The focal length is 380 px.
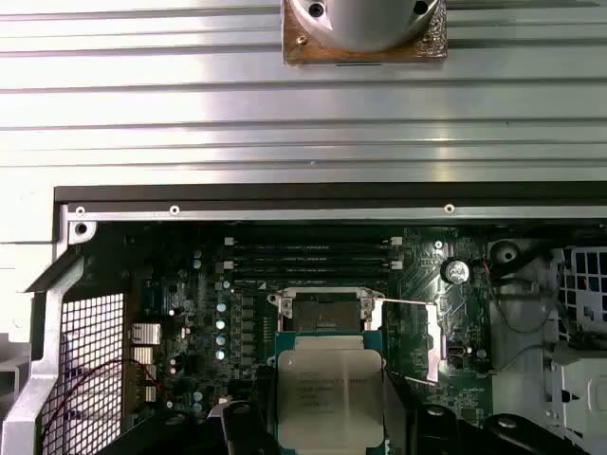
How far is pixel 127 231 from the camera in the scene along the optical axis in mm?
252

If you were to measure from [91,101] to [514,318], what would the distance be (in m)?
0.457

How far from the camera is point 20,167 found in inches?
14.82

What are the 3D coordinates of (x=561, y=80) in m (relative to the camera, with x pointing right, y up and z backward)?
(0.247, 0.145, -0.353)

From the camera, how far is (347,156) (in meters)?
0.361

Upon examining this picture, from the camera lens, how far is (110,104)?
14.75 inches

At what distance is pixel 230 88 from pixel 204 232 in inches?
5.77

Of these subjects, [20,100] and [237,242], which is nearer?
[237,242]

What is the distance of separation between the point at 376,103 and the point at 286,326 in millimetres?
226

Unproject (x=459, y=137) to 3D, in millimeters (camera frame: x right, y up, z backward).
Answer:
(150, 91, -357)

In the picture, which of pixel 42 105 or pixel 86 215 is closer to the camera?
pixel 86 215

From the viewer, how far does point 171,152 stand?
1.209 ft

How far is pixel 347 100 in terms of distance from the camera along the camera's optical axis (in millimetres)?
365

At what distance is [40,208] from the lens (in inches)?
7.66

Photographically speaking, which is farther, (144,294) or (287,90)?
(287,90)

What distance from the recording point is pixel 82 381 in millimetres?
246

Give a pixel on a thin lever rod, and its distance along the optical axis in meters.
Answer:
(406, 301), 0.327 meters

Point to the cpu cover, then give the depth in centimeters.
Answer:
[429, 336], 32.6 centimeters

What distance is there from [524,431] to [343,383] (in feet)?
0.219
